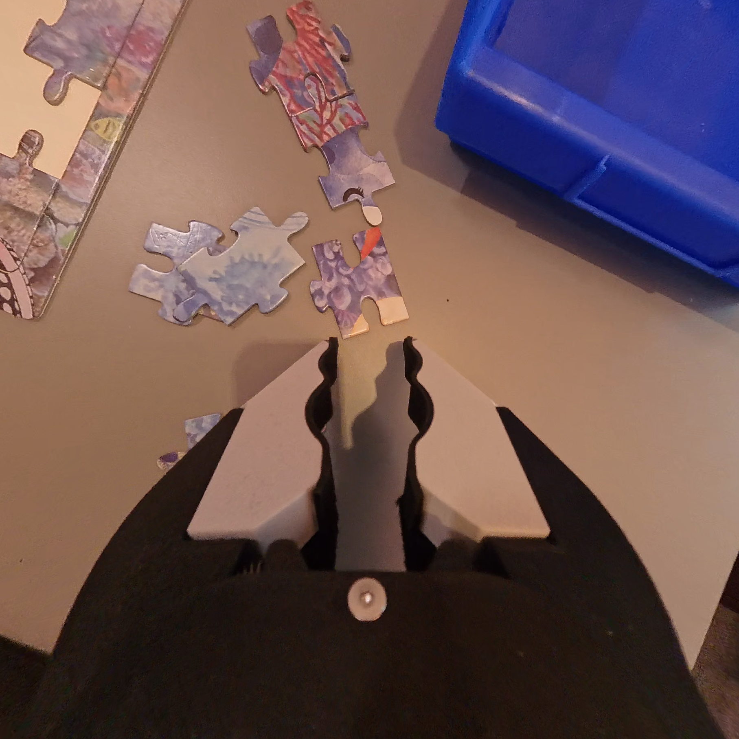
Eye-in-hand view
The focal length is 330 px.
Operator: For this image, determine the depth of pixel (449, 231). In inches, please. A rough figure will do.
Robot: 6 in
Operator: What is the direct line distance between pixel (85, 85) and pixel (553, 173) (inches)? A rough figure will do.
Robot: 8 in
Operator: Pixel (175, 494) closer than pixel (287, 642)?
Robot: no
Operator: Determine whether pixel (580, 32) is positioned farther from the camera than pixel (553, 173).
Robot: yes
